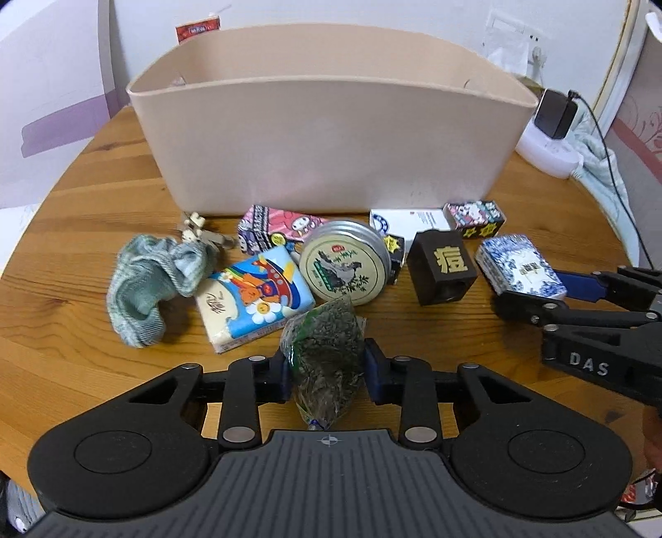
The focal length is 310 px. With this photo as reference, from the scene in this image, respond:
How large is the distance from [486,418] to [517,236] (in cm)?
19.4

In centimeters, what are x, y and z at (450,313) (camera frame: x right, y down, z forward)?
(8.1, 2.9, 19.7)

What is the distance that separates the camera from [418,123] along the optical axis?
16.3 cm

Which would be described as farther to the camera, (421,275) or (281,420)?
(421,275)

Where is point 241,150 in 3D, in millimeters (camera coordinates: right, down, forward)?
(-55, -73, 172)

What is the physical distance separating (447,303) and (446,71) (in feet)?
0.883

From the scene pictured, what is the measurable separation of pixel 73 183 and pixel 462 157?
0.413m

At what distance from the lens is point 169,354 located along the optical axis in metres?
0.169

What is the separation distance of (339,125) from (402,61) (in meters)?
0.219

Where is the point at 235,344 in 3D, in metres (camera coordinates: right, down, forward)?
(-0.055, 0.042, 0.167)

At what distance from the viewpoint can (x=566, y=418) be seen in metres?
0.054

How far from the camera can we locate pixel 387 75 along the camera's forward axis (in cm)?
30.4

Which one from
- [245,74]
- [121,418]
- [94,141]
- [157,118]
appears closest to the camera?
[121,418]

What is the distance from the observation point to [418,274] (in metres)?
0.197

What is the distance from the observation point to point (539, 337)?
0.618 ft

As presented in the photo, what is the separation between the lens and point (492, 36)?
1.155 ft

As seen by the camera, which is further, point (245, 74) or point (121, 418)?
point (245, 74)

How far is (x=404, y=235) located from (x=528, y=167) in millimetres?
253

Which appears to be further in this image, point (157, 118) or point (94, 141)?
point (94, 141)

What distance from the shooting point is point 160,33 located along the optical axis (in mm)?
425

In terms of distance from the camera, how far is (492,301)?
0.204 metres

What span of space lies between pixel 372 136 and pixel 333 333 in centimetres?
11.6

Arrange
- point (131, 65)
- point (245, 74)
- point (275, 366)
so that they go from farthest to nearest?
point (131, 65)
point (245, 74)
point (275, 366)
